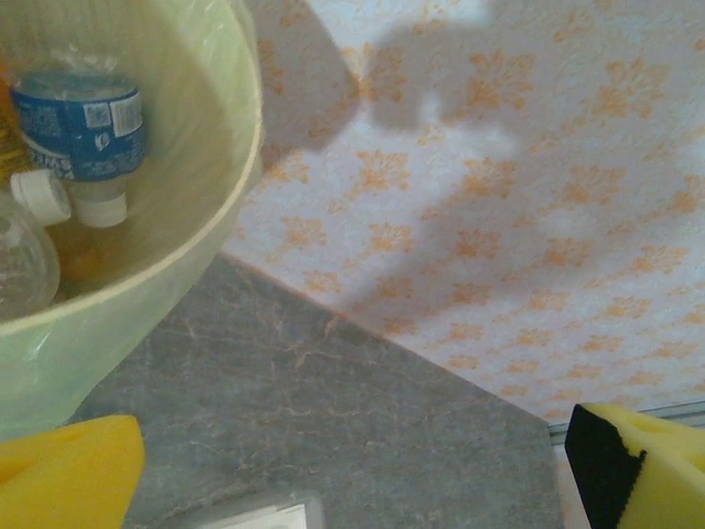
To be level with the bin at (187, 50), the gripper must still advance 0.190 m.
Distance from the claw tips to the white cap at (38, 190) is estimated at 0.225 m.
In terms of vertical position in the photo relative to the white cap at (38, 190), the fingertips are further down.
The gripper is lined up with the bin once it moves 0.091 m to the left and 0.076 m up.
